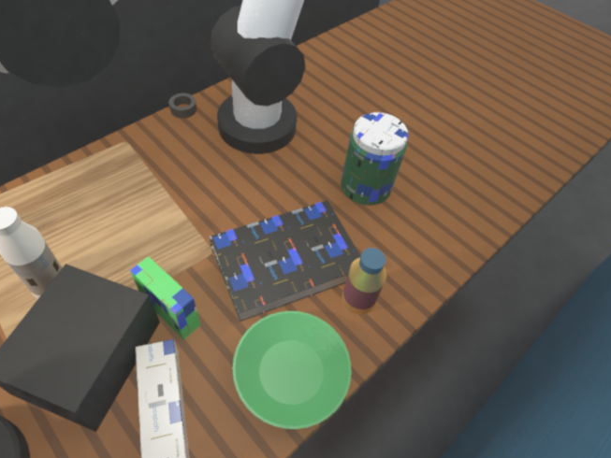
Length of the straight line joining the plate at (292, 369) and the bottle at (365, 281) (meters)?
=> 0.141 m.
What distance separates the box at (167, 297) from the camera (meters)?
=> 0.548 m.
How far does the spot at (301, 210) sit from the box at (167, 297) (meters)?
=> 0.245 m.
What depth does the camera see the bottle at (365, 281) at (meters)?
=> 0.577 m.
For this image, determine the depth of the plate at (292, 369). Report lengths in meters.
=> 0.585 m.
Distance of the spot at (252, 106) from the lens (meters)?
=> 0.746 m.
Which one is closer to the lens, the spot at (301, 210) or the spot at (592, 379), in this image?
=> The spot at (592, 379).
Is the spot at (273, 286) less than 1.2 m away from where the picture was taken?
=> Yes.
